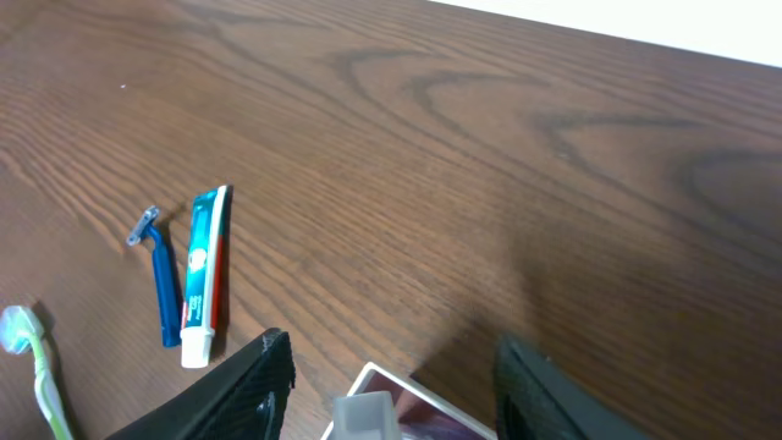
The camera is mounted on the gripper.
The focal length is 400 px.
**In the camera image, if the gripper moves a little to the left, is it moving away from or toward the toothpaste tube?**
Toward

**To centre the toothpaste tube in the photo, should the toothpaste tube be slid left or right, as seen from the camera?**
Right

